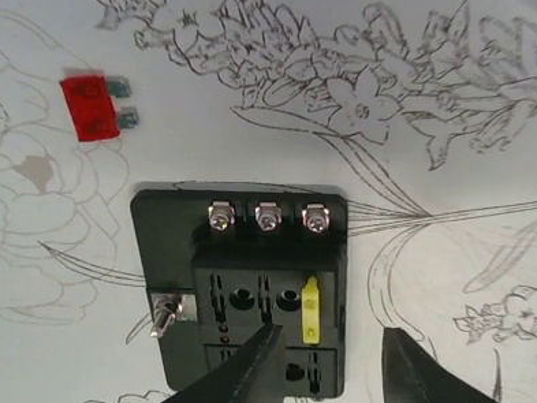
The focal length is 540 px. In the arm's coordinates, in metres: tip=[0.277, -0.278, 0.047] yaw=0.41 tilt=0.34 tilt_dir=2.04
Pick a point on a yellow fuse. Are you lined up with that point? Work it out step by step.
Yellow fuse: at (312, 290)
Spot straight below the gripper: (318, 310)
Offset right in the image ≈ -0.002 m
Offset up in the image ≈ 0.006 m
Image right, in the arm's axes = (cos(yaw), sin(yaw)) = (cos(0.41), sin(0.41)) = (0.917, 0.399)
Image up, in the arm's axes = (-sin(yaw), cos(yaw)) = (-0.399, 0.917)
Move = offset right × image right + offset up × image up = -0.002 × (0.917, 0.399) + 0.006 × (-0.399, 0.917) = (-0.004, 0.005) m
New position = tip + move = (0.277, -0.278) + (-0.004, 0.005) = (0.273, -0.273) m
Distance to move = √((-0.004)² + 0.005²) = 0.006 m
Lined up (within 0.02 m)? 0.006 < 0.02, so yes
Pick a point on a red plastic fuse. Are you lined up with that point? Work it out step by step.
Red plastic fuse: at (89, 103)
Spot straight below the gripper: (318, 310)
Offset right in the image ≈ -0.068 m
Offset up in the image ≈ 0.055 m
Image right, in the arm's axes = (cos(yaw), sin(yaw)) = (cos(0.41), sin(0.41)) = (0.917, 0.399)
Image up, in the arm's axes = (-sin(yaw), cos(yaw)) = (-0.399, 0.917)
Move = offset right × image right + offset up × image up = -0.068 × (0.917, 0.399) + 0.055 × (-0.399, 0.917) = (-0.084, 0.023) m
New position = tip + move = (0.277, -0.278) + (-0.084, 0.023) = (0.193, -0.255) m
Distance to move = √((-0.084)² + 0.023²) = 0.087 m
Lined up (within 0.02 m)? 0.087 ≥ 0.02, so no
